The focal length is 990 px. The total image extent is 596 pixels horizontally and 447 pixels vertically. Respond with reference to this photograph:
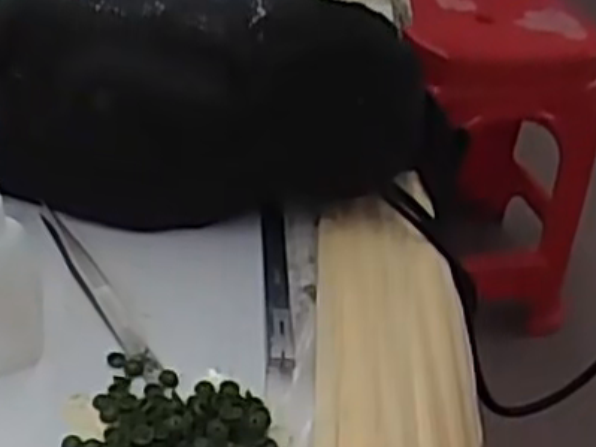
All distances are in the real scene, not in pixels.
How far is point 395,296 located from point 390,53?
0.410ft

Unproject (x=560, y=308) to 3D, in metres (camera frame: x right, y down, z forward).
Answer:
(0.421, 0.145, 1.741)

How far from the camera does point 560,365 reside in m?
1.770

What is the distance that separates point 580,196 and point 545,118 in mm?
170

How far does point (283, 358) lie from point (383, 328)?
0.052 m

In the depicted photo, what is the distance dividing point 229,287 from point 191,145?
8.3 centimetres

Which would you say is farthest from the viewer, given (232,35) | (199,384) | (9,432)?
(232,35)

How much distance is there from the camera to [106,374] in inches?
15.69

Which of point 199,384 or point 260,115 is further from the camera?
point 260,115

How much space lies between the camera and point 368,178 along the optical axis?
1.813 ft

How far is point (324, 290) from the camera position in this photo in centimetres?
46.1

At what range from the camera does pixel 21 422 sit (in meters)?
0.364

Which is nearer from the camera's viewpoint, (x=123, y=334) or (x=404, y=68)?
(x=123, y=334)

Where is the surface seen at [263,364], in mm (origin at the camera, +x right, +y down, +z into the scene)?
(-15, 59, 412)

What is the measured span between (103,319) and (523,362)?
1407mm

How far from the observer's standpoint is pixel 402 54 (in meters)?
0.515

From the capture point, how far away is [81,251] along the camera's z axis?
45.2cm

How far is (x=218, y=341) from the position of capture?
1.375 feet

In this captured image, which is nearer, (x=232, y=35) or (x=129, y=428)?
(x=129, y=428)

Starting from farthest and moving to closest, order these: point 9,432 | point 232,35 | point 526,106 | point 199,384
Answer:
point 526,106 > point 232,35 > point 199,384 > point 9,432

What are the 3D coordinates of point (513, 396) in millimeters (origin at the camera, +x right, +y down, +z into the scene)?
(346, 290, 1719)

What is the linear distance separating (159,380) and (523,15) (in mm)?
1388

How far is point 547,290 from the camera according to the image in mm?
1718
